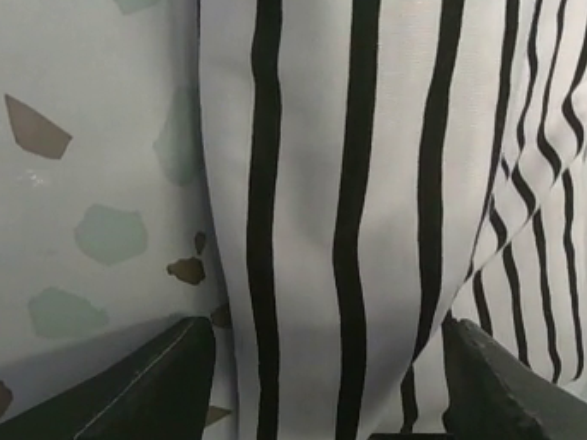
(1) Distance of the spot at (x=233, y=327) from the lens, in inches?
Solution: 5.9 inches from the camera.
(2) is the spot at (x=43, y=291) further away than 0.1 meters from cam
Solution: Yes.
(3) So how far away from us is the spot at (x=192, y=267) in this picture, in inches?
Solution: Maybe 5.9 inches.
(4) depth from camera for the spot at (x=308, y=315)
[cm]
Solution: 14.3 centimeters from the camera.
